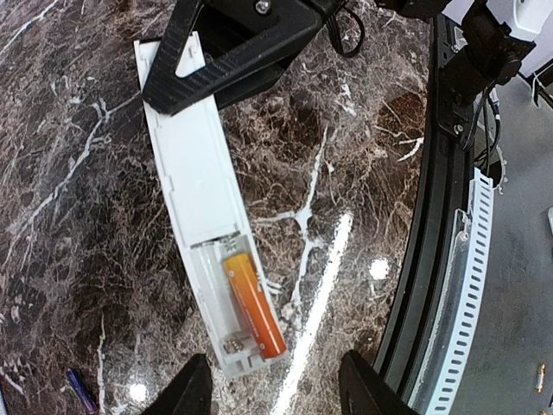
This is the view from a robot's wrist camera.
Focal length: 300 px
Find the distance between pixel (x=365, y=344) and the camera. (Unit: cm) It's 24.4 cm away.
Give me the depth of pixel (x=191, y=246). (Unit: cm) The camera is 10.8 cm from pixel (x=191, y=246).
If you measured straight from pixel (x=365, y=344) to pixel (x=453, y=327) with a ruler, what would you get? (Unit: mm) roughly 111 mm
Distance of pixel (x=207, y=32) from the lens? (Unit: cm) I'd say 13.3 cm.
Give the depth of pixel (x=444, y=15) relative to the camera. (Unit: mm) Depth: 418 mm.
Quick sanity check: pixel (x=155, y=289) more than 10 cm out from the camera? Yes.
